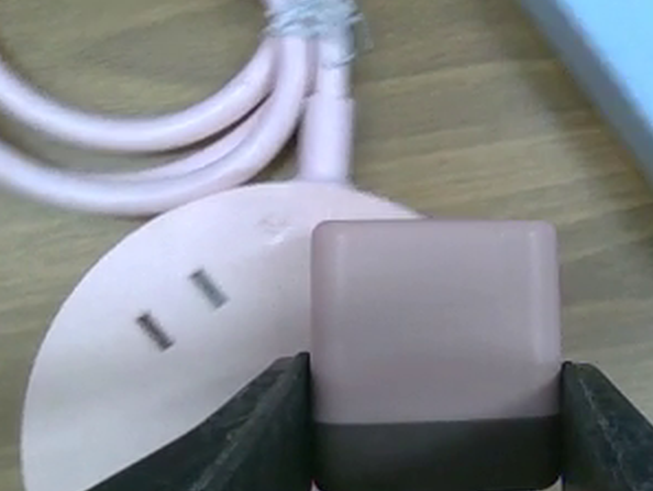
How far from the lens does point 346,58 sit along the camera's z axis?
0.181m

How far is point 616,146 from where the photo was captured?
0.194m

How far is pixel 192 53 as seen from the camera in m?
0.196

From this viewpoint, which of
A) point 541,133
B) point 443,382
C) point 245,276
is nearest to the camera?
point 443,382

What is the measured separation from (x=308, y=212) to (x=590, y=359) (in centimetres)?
7.7

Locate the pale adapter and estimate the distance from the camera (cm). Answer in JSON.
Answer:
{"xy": [434, 329], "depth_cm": 13.5}

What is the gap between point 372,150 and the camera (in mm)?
195

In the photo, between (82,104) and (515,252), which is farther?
(82,104)

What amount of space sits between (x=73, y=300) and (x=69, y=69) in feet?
0.183

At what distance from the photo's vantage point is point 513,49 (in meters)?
0.195

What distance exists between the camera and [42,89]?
7.75 inches

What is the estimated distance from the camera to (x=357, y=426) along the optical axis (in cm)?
13.5

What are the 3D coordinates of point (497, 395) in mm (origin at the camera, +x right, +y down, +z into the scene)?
(27, 24, 133)

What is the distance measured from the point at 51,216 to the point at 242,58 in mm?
53

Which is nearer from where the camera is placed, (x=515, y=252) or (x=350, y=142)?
(x=515, y=252)

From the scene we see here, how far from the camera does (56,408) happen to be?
0.168 metres

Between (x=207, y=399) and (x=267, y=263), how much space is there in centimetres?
2.8

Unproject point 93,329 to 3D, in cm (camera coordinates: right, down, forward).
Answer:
(-4.2, 1.6, 16.8)
